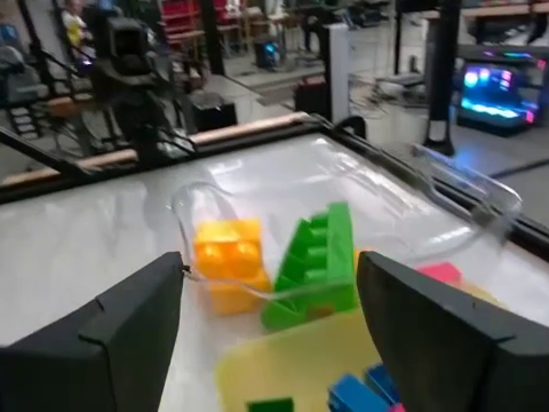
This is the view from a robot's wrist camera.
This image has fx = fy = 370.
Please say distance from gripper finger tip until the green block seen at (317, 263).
approximately 21.9cm
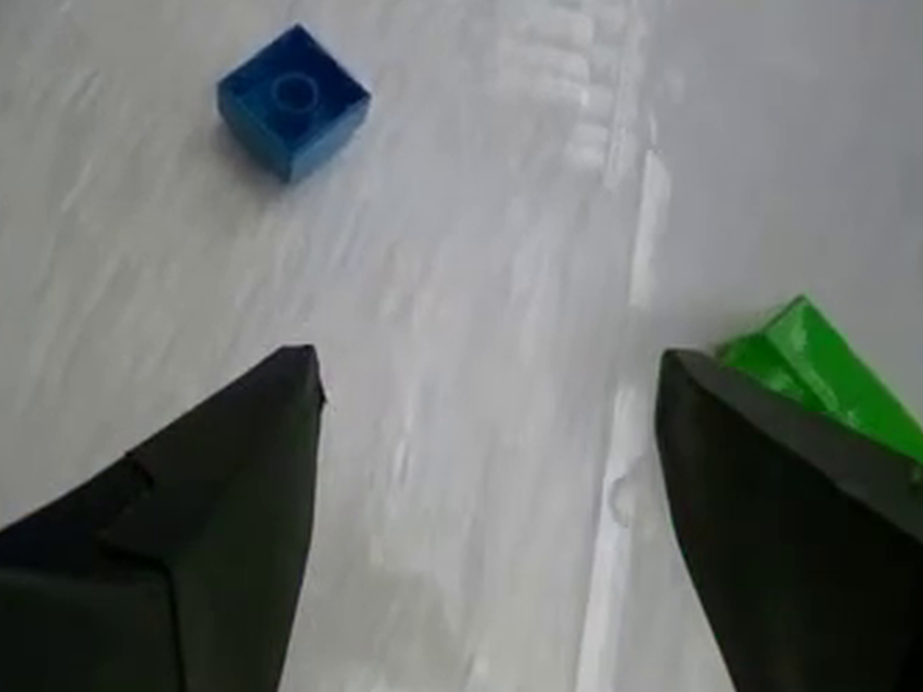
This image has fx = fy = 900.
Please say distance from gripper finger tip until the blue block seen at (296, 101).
approximately 16.7cm
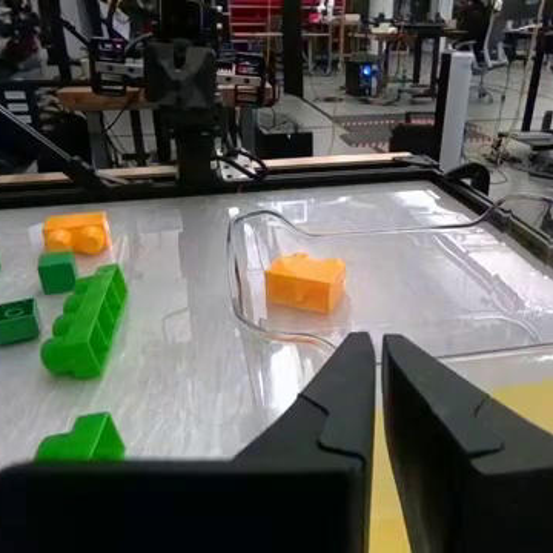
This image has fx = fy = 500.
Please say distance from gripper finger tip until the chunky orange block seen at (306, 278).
approximately 33.0cm
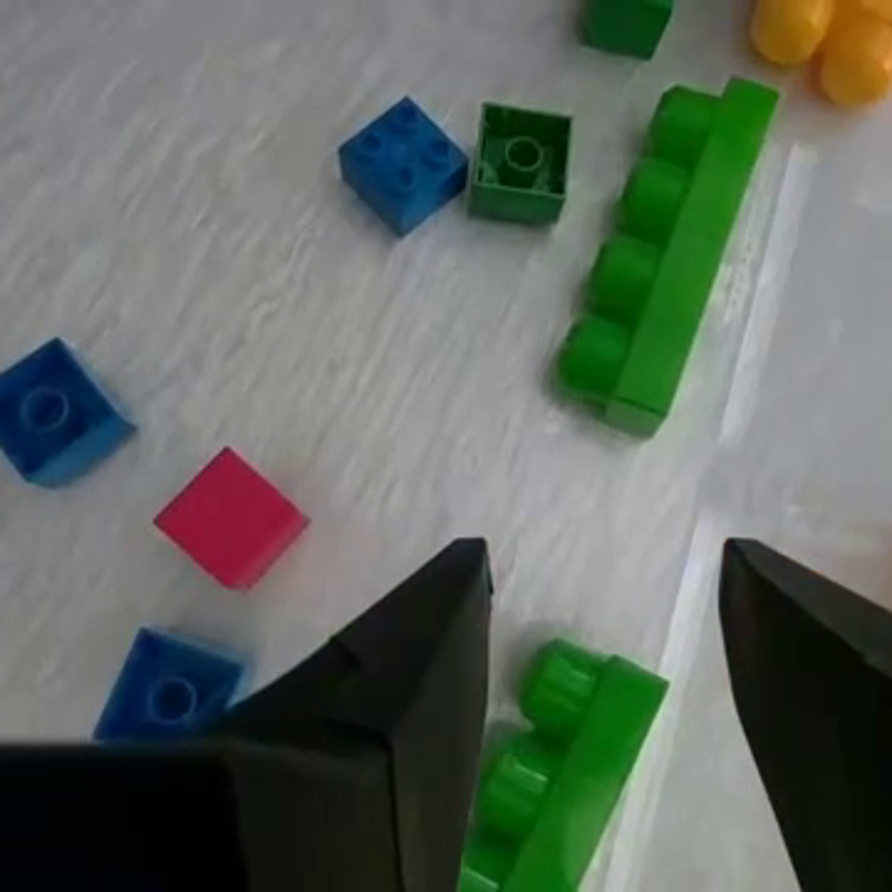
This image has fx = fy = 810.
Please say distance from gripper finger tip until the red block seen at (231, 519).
approximately 15.3cm
